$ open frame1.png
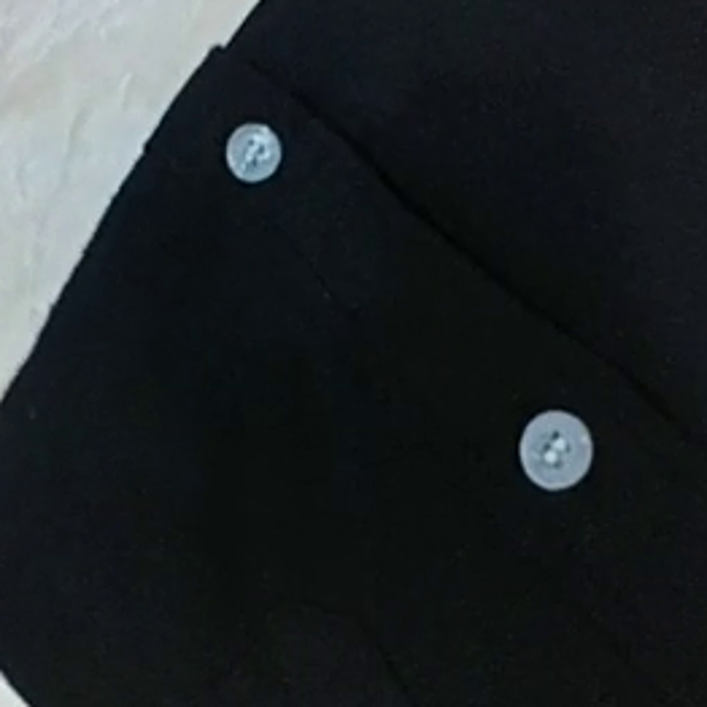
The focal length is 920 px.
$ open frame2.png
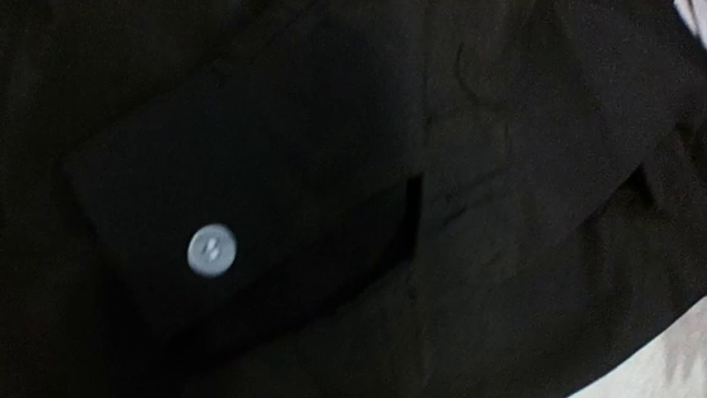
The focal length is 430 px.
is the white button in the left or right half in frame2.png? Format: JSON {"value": "left"}
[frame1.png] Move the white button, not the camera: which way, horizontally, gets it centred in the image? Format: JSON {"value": "left"}
